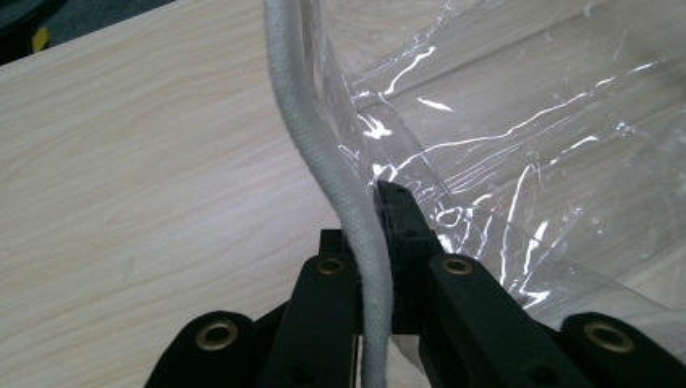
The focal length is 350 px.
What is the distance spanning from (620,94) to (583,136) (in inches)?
1.79

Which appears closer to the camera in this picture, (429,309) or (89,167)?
(429,309)

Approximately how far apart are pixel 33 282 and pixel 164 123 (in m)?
0.14

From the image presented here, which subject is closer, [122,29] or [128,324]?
[128,324]

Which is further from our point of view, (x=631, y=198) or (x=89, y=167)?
(x=89, y=167)

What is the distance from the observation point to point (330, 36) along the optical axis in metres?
0.29

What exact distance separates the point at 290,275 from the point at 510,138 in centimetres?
18.0

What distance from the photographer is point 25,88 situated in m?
0.30

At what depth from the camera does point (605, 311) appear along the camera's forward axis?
0.685 feet

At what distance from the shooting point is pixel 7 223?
0.26 m

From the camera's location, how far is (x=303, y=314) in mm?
62

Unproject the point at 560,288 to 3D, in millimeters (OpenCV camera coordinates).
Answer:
(133, 58, 214)

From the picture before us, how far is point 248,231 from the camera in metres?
0.24

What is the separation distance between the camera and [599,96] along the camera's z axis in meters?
0.25

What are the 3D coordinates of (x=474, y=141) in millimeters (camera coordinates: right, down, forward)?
(93, -38, 249)

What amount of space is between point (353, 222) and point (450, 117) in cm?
20.5

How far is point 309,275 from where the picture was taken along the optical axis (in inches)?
2.90
